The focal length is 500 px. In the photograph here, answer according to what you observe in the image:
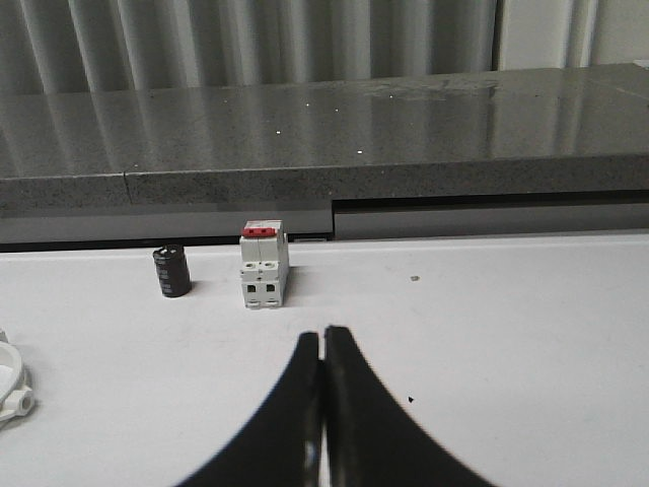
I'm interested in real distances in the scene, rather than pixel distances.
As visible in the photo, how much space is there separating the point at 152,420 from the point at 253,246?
168mm

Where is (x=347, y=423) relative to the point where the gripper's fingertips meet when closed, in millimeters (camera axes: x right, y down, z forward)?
(1, -3, -41)

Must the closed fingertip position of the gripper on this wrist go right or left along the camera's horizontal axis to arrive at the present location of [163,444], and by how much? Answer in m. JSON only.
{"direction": "left", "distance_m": 0.107}

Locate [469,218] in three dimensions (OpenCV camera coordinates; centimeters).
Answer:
(16.8, -1.5, 56.8)

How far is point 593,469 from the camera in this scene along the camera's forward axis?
294mm

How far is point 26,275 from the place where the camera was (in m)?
0.562

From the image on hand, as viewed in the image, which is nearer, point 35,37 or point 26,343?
point 26,343

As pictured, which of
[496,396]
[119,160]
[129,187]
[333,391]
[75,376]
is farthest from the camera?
[119,160]

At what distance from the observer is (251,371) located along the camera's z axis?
1.286 feet

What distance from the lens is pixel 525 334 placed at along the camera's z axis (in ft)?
1.344

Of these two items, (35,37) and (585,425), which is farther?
(35,37)

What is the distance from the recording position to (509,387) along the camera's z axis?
1.176 ft

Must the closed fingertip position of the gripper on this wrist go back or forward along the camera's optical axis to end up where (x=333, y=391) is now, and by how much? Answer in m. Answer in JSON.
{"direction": "back", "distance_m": 0.029}

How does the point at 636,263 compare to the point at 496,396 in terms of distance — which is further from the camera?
the point at 636,263

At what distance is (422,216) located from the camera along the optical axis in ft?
1.871

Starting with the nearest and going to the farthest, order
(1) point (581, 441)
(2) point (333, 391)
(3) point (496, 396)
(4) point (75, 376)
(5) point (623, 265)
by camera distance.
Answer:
1. (2) point (333, 391)
2. (1) point (581, 441)
3. (3) point (496, 396)
4. (4) point (75, 376)
5. (5) point (623, 265)

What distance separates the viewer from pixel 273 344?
0.420 metres

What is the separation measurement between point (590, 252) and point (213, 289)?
0.391m

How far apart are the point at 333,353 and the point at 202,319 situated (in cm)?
38.2

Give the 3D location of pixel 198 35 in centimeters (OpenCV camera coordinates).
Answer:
(-25.8, -41.2, 105.4)

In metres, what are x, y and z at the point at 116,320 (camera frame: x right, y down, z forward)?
(-0.192, 0.082, 0.470)

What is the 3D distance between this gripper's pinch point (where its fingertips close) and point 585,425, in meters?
0.281

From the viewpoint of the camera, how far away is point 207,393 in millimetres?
375

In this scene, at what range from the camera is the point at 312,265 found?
21.22 inches

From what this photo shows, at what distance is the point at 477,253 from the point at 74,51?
1.011m

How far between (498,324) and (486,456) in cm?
13.9

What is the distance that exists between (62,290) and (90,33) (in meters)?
0.766
